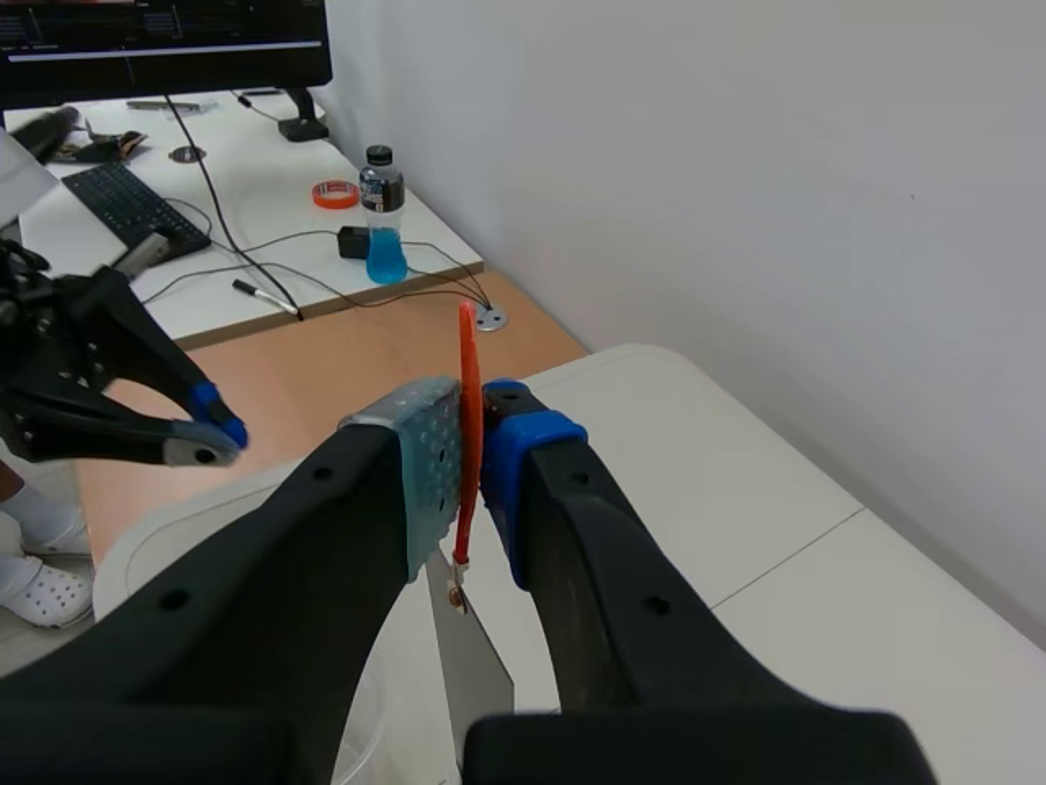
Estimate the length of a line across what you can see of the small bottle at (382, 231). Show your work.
Physical size ≈ 22.5 cm
Edges: (381, 146), (384, 283)
Size in the image = √((384 − 381)² + (283 − 146)²) = 137 px
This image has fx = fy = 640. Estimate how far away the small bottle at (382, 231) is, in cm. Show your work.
Distance = focal length × physical size / size in the image = 640 × 22.5 / 137 = 105.1 cm
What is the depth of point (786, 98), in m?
0.61
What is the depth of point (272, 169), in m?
1.35
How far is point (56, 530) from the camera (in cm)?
146.0
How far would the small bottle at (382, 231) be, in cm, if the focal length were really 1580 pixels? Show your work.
Distance = focal length × physical size / size in the image = 1580 × 22.5 / 137 = 259.5 cm
